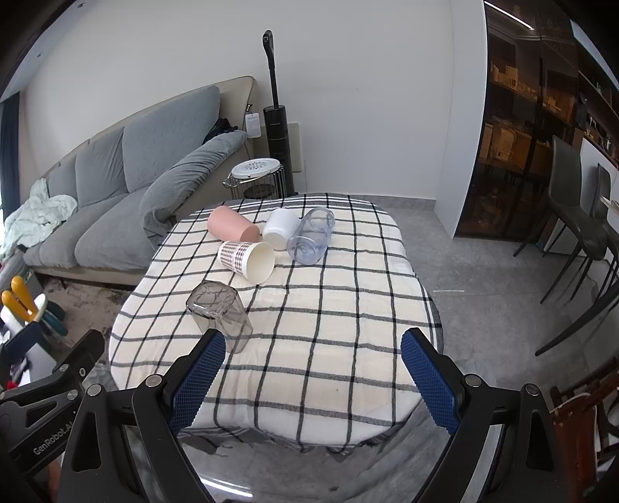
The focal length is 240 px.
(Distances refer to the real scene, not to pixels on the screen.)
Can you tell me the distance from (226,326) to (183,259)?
28.5 cm

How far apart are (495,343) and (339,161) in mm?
1296

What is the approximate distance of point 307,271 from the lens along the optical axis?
1.411 feet

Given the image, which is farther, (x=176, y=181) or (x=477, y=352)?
(x=477, y=352)

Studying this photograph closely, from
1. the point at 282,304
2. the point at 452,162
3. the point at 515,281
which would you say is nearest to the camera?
the point at 282,304

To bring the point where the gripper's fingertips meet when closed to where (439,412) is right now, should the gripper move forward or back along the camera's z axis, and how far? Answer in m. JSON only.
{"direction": "back", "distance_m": 0.064}

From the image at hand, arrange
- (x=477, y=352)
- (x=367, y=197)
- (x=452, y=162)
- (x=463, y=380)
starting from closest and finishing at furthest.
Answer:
(x=463, y=380) < (x=477, y=352) < (x=452, y=162) < (x=367, y=197)

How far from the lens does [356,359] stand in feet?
0.985

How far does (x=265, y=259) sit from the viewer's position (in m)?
0.410

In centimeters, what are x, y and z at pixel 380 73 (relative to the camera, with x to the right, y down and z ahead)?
(36.9, -105.7, 95.4)

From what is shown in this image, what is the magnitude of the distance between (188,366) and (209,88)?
1358 millimetres

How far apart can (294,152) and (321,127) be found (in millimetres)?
229

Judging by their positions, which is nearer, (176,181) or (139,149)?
(176,181)

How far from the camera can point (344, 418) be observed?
0.790ft

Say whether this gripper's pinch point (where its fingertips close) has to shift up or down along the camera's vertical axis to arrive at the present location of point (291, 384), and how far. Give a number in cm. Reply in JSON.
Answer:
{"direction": "down", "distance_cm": 11.4}

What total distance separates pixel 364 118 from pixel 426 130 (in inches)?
15.21

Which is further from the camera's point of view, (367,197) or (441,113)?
(367,197)

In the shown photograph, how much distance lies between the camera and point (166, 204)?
21.90 inches

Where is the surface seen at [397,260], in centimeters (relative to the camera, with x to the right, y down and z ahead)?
(16.1, -1.0, 43.9)

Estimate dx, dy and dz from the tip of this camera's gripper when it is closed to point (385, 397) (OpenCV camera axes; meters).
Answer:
(0.089, 0.128, 0.127)

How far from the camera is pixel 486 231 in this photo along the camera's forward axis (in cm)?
123.2

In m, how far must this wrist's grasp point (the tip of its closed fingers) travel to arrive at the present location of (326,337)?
0.210

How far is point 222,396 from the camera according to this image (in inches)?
10.33

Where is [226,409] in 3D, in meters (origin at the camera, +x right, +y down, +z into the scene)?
(-0.109, 0.181, 0.249)

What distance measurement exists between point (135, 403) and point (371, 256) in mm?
441

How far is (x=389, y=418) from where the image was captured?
9.31 inches

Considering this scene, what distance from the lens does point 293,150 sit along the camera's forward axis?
131.1cm
